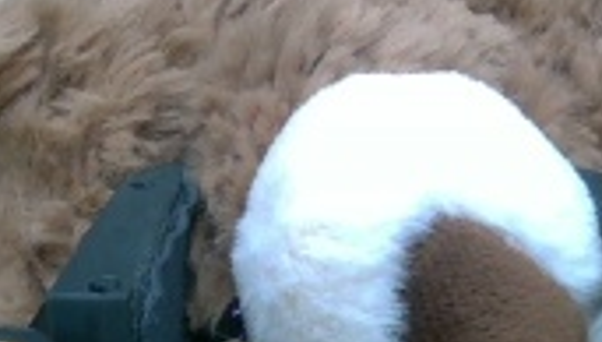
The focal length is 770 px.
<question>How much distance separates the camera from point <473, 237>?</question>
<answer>Roughly 7.1 cm.</answer>
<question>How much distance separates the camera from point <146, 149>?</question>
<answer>Roughly 8.8 cm.</answer>
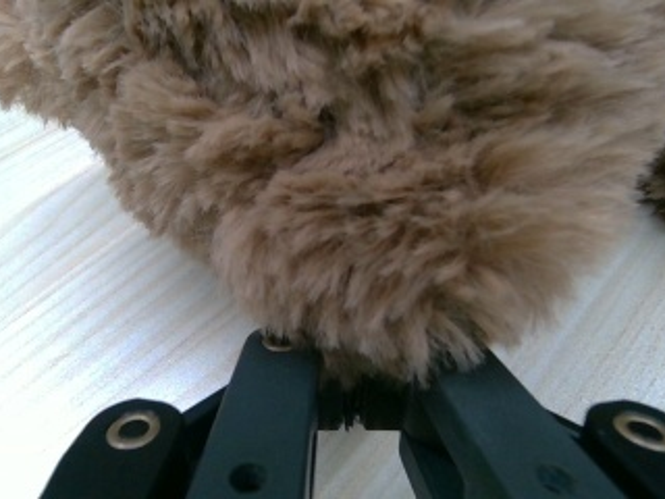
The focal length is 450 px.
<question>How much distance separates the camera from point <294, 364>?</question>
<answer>Roughly 7.0 cm.</answer>
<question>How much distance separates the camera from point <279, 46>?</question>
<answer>Roughly 6.1 cm.</answer>
